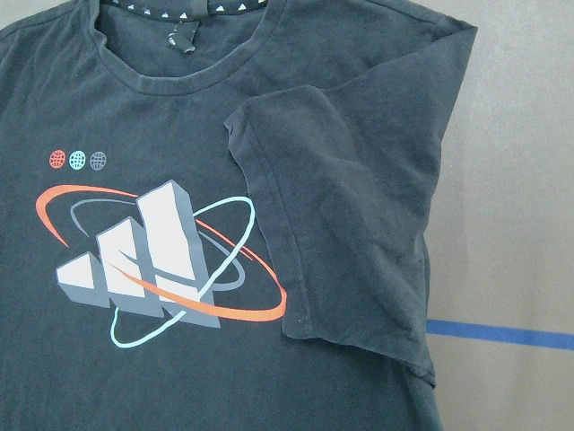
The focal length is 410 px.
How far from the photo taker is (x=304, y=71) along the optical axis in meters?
0.340

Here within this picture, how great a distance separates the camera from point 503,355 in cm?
27.2

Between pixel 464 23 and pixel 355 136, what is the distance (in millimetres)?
114

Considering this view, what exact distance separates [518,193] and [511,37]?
118 mm

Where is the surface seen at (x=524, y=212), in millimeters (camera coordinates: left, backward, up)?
(-161, -283, 1)

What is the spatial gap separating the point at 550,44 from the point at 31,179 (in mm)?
456

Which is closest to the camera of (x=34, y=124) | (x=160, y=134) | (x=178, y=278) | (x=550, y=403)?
(x=550, y=403)

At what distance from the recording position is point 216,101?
0.355m

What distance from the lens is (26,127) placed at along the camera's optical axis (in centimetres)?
41.2

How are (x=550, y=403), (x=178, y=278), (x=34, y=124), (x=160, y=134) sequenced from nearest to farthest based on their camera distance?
(x=550, y=403) < (x=178, y=278) < (x=160, y=134) < (x=34, y=124)

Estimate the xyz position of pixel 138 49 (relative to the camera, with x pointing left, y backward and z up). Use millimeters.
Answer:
(140, -388, 154)

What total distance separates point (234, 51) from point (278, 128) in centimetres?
9.0

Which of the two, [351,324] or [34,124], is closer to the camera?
[351,324]

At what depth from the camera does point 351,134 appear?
12.38 inches

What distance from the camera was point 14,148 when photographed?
1.351ft

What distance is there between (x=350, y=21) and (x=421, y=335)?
247mm

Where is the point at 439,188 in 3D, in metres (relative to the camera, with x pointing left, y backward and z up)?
(-0.110, -0.300, 0.019)

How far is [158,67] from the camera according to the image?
14.89 inches

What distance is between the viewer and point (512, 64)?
0.988 ft

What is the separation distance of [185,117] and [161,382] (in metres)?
0.221

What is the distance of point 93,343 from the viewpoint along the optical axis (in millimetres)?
353

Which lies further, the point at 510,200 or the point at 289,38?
the point at 289,38

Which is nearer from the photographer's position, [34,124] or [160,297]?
[160,297]
